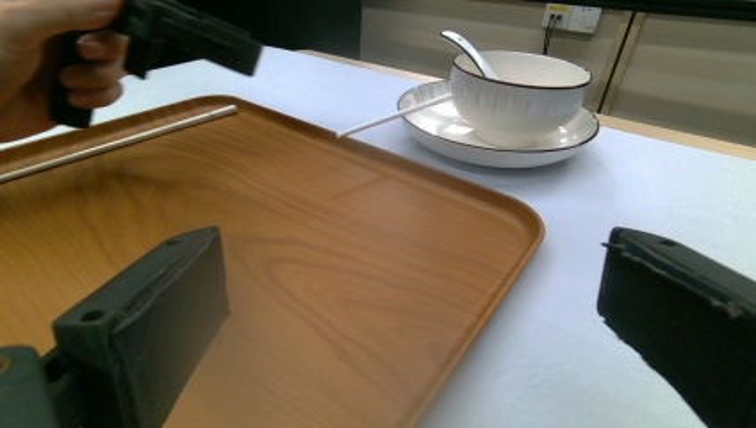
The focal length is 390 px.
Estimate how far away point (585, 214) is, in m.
0.278
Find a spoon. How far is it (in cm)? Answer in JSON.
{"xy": [455, 40], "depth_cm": 36.2}
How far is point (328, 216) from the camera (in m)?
0.261
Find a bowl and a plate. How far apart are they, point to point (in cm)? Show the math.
Bowl: at (512, 106), depth ≈ 29.8 cm
Plate: at (544, 154), depth ≈ 29.9 cm
Offset in the image plane ≈ 4.5 cm
Depth offset = 29.9 - 29.8 = 0.1 cm
Distance = √(offset in the image plane² + depth offset²) = √(4.5² + 0.1²) = 4.5 cm
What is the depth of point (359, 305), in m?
0.200
